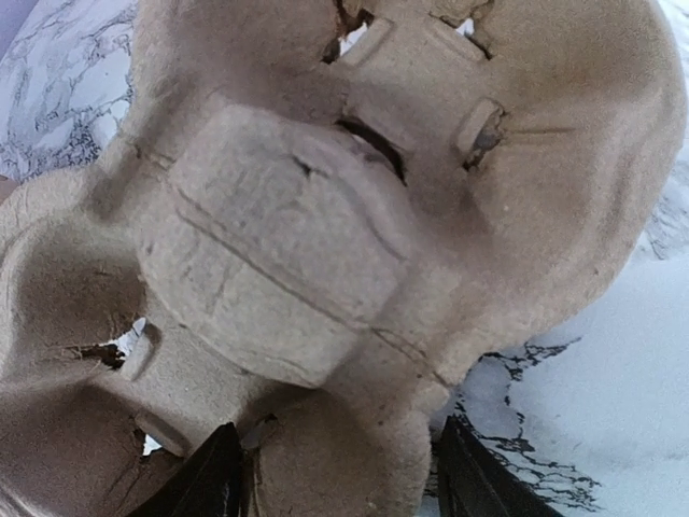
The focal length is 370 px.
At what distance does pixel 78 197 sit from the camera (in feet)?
0.202

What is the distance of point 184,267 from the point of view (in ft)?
0.204

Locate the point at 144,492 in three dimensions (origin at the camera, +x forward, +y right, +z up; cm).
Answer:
(8.0, -5.4, -6.7)

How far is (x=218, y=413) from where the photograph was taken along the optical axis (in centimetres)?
8.8

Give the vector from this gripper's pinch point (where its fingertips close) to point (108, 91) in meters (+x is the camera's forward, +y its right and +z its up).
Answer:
(0.068, -0.124, 0.141)

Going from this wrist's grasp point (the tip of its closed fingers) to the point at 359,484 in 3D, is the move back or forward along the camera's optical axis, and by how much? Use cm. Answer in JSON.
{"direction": "back", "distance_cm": 2.4}

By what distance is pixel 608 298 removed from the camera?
0.291ft

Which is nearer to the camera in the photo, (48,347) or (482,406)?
(48,347)

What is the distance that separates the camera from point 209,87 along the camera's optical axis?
65 millimetres

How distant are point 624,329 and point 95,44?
0.303 m

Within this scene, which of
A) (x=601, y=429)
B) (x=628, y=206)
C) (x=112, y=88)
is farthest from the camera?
(x=112, y=88)

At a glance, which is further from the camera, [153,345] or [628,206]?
[153,345]

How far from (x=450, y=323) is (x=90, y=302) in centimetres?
8.1

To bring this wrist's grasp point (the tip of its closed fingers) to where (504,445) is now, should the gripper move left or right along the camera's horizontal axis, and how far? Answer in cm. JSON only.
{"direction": "right", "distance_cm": 4.8}

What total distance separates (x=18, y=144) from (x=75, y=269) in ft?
0.711

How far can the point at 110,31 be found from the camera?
0.176 meters

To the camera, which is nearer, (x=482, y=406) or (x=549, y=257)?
(x=549, y=257)

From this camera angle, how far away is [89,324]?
7.8 cm

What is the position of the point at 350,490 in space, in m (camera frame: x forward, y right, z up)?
(0.071, 0.003, -0.052)

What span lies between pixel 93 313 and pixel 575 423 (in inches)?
5.31

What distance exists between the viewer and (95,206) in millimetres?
64

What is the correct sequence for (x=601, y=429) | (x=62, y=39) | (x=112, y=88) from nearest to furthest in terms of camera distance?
1. (x=601, y=429)
2. (x=112, y=88)
3. (x=62, y=39)

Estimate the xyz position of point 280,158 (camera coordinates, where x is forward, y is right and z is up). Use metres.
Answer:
(0.060, -0.009, 0.016)

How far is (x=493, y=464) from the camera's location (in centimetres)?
6.8

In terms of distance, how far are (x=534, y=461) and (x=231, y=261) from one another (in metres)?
0.100

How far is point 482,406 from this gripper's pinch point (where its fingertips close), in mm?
42
